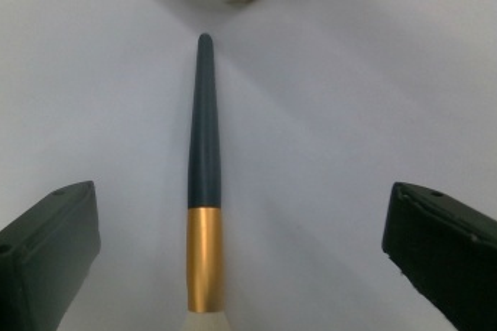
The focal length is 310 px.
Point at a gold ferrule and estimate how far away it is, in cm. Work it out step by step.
Pixel: (204, 231)
Endpoints: (205, 208), (205, 311)
Size in the image = 311 − 208 = 103 px
Physical size ≈ 4.5 cm
Distance = focal length × physical size / size in the image = 310 × 4.5 / 103 = 13.5 cm
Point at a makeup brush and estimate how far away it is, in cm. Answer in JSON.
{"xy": [207, 330], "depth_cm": 15.3}
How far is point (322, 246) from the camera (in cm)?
15.8
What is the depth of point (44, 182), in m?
0.17
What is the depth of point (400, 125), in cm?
16.7
